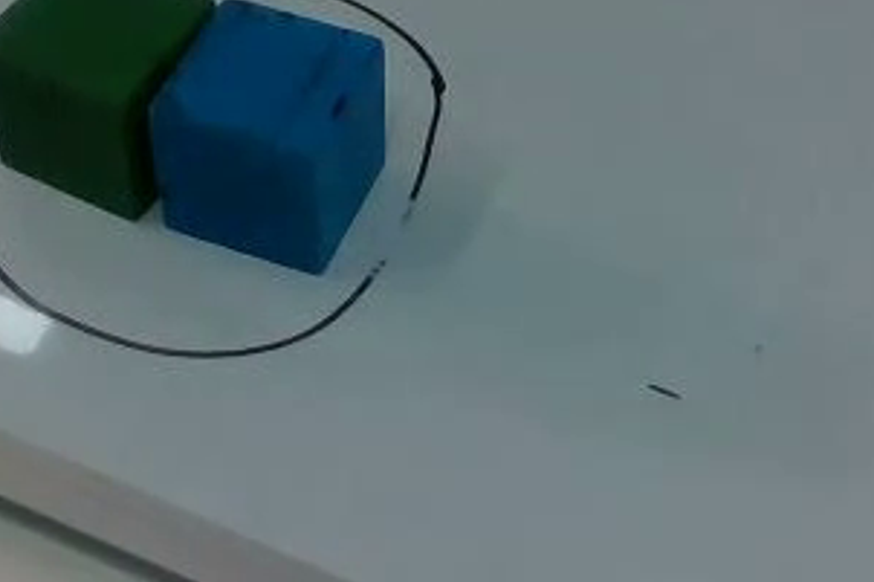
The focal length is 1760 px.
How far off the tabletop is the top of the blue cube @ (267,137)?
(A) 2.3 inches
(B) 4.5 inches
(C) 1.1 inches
A
